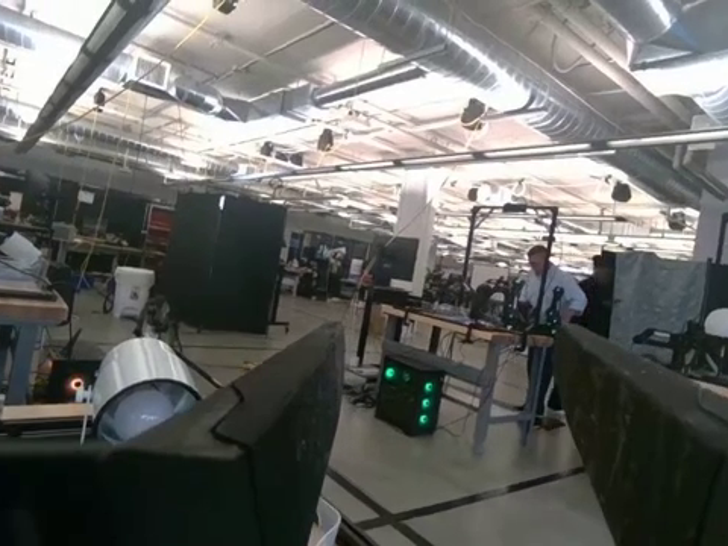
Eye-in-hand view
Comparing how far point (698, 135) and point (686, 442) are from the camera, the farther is point (698, 135).
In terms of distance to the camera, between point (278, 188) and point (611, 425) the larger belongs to point (278, 188).
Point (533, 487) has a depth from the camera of 2.87 metres.
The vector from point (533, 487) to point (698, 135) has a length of 2.71 metres.
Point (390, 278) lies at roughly 4.40 metres from the camera.
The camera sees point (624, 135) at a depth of 3.76 metres.
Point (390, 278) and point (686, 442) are 4.35 metres apart.
